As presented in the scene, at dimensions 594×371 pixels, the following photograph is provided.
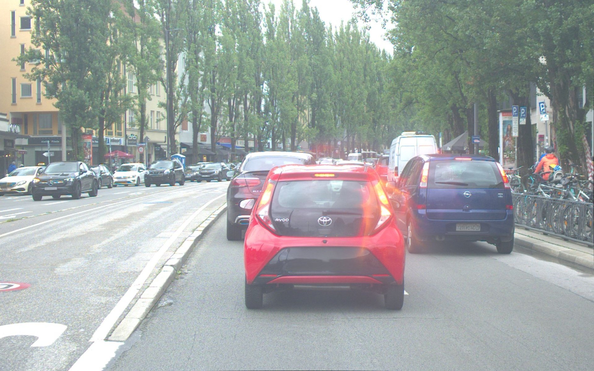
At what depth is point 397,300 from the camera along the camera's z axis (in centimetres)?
1055

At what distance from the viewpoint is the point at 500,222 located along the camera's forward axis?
16.2 m

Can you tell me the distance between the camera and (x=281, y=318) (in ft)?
33.8

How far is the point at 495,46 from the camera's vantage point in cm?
3679

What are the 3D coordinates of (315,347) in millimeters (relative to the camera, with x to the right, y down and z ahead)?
(172, 1356, 8752)

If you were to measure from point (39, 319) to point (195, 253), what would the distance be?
6.03 meters

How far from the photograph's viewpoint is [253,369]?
772 cm

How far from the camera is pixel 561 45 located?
34.7 metres

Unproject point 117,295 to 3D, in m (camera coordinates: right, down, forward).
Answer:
(-1.95, 1.24, 11.63)

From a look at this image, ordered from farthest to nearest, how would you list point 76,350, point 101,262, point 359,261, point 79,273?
point 101,262 > point 79,273 > point 359,261 > point 76,350

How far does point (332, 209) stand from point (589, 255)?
22.4 ft

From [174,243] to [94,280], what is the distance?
4512mm

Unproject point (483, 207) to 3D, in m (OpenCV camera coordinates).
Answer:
(2.87, 0.39, 16.15)

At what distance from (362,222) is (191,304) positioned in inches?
88.5

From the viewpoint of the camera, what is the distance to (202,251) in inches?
676

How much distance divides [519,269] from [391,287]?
527 cm

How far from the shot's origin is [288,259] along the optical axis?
33.9 ft

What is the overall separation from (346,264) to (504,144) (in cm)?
4387

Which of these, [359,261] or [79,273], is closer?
[359,261]

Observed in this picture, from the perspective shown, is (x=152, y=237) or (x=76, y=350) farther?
(x=152, y=237)

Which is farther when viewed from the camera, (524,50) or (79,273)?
(524,50)

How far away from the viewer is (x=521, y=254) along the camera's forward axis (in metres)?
16.5

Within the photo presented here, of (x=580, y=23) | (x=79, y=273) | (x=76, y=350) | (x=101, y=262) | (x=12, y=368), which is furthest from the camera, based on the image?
(x=580, y=23)
